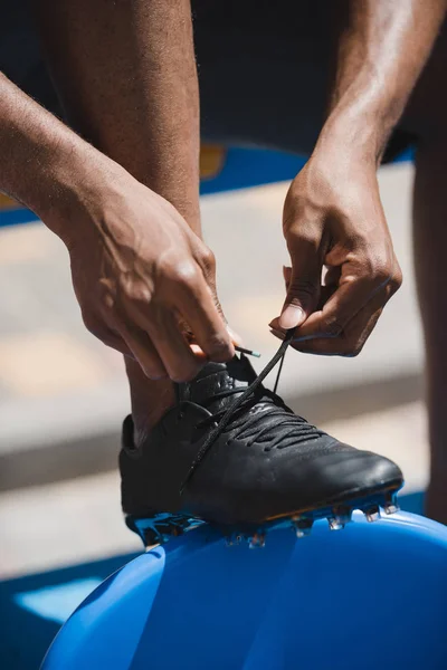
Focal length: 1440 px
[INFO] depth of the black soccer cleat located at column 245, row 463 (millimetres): 1387
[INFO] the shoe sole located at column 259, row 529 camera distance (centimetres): 137.1
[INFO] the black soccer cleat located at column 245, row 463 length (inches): 10.9
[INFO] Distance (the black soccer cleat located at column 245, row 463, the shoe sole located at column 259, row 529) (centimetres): 6.5
